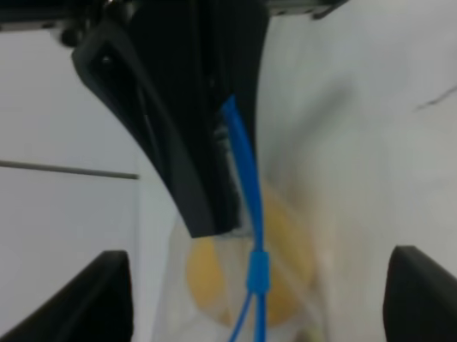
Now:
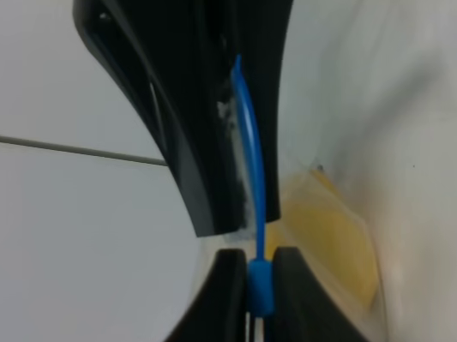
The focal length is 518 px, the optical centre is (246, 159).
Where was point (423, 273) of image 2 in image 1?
[349, 257]
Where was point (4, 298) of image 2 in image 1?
out of view
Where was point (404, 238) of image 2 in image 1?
[332, 230]
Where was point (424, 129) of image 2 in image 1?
[344, 140]
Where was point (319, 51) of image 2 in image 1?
hidden
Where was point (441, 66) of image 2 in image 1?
[355, 87]
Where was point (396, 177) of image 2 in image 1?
[323, 180]
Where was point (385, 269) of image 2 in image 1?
[318, 257]
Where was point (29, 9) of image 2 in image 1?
out of view
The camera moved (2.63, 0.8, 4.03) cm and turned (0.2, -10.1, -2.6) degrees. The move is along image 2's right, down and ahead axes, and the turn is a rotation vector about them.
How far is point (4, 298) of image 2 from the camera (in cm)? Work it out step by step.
In image 1: out of view, so can't triangulate
Depth by eye ≈ 43.3 cm
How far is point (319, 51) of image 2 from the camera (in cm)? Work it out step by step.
In image 1: hidden, so can't triangulate
Depth by eye ≈ 42.2 cm
